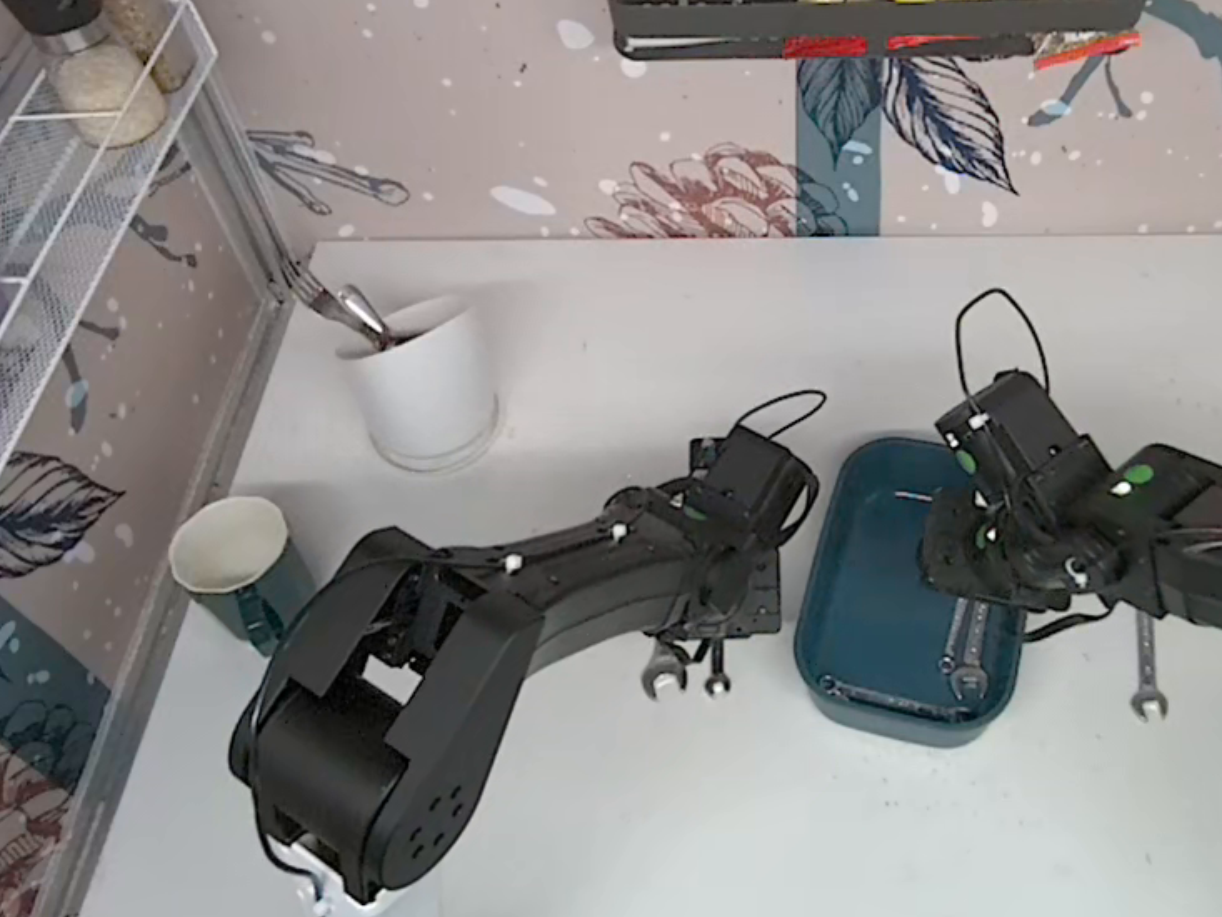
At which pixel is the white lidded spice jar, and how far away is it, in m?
(110, 94), 0.843 m
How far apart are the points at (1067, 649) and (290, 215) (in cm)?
86.9
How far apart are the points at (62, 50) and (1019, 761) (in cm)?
84.3
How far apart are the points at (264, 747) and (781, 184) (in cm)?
83.1
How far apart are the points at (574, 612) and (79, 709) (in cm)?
59.4
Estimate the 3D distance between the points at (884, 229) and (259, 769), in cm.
87.5
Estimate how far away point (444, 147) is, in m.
1.183
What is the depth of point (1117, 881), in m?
0.856
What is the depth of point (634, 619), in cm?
66.4
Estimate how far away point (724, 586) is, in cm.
73.6
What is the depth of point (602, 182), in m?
1.226
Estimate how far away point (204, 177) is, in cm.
115.6
